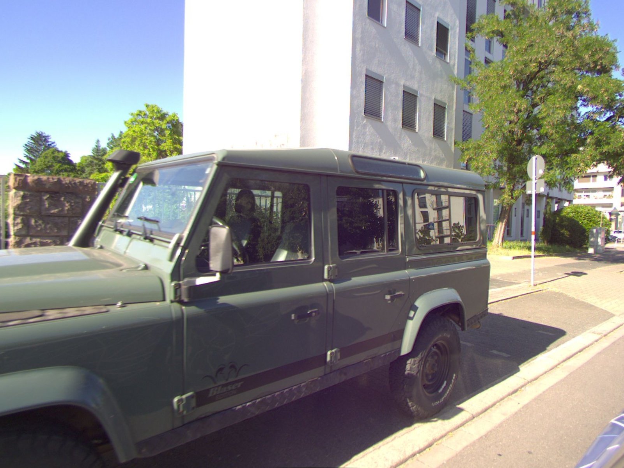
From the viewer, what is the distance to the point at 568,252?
2078 cm

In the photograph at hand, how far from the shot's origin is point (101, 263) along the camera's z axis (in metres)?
1.89

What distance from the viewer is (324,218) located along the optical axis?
2.34 m

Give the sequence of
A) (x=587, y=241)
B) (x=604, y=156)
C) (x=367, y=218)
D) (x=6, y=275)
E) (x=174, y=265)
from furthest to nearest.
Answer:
(x=587, y=241) > (x=604, y=156) > (x=174, y=265) > (x=367, y=218) > (x=6, y=275)

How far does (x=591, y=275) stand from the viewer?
12.0m

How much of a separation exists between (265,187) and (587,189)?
88.3 m

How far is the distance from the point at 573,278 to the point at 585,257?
9317 mm

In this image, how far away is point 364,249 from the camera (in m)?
3.13

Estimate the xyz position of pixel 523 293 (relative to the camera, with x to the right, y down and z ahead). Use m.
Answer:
(4.58, 1.24, 8.38)

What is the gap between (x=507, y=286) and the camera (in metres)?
9.28

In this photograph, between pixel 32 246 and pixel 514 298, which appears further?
pixel 514 298

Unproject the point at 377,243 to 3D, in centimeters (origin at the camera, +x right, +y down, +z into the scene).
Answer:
(50, 7, 296)

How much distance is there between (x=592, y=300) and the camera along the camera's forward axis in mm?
8142

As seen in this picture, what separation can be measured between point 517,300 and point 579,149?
9969mm

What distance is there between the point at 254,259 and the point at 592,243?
27304 millimetres

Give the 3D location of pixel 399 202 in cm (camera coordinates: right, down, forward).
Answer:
(64, -22, 284)

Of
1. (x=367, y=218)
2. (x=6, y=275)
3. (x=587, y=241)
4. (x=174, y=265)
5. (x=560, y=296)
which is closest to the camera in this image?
(x=6, y=275)

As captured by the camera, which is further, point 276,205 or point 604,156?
point 604,156

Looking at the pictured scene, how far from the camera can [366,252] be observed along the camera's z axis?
256 centimetres

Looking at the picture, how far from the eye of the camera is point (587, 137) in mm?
14582

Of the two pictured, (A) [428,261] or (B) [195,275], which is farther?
(B) [195,275]

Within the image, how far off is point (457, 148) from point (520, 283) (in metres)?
13.3

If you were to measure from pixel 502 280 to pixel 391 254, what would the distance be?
8.77m
